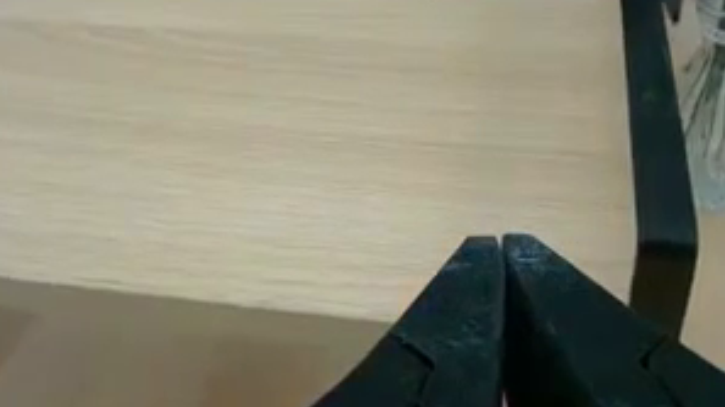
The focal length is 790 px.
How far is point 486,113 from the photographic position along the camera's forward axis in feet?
0.758

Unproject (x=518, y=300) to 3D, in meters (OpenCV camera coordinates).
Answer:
(0.017, 0.010, 0.086)

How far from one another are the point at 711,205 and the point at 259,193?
0.287 metres

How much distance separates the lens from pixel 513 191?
205 millimetres

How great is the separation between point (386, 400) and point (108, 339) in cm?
33.5

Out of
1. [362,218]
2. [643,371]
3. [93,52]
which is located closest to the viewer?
[643,371]

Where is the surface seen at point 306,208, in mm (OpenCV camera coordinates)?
(-14, 1, 205)

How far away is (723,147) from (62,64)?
0.300 meters

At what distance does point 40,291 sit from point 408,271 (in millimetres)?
88

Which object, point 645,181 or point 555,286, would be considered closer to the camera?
point 555,286

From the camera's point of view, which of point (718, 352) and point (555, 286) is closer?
point (555, 286)

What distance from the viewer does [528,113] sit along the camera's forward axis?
0.230 metres

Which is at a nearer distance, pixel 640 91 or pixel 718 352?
pixel 640 91

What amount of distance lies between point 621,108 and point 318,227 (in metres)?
0.098

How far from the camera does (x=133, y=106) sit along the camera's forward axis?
24.7cm

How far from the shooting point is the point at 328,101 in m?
0.241

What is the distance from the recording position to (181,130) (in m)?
0.235

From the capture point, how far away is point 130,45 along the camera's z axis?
27.6 cm

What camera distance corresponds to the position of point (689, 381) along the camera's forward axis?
6.5 centimetres

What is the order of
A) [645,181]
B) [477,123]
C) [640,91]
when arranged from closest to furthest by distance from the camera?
[645,181] < [640,91] < [477,123]

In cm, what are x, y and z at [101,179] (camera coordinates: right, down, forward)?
(-7.1, -0.7, 22.0)

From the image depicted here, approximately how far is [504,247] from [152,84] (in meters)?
0.181

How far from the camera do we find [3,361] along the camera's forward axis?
0.368m
